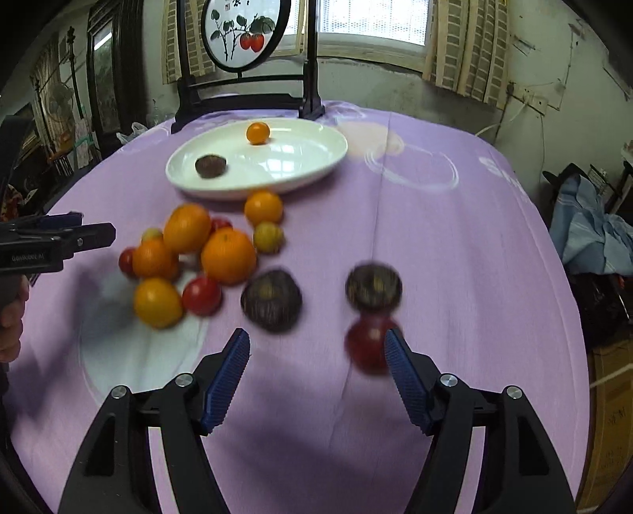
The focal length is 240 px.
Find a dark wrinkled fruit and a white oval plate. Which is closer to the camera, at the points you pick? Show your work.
Dark wrinkled fruit: pixel (271, 300), depth ≈ 16.2 cm
White oval plate: pixel (302, 150), depth ≈ 33.8 cm
Comparison: 16.2 < 33.8
Answer: dark wrinkled fruit
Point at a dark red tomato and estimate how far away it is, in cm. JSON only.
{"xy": [203, 293], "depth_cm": 16.2}
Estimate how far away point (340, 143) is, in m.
0.311
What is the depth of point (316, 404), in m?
0.137
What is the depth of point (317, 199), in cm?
26.8
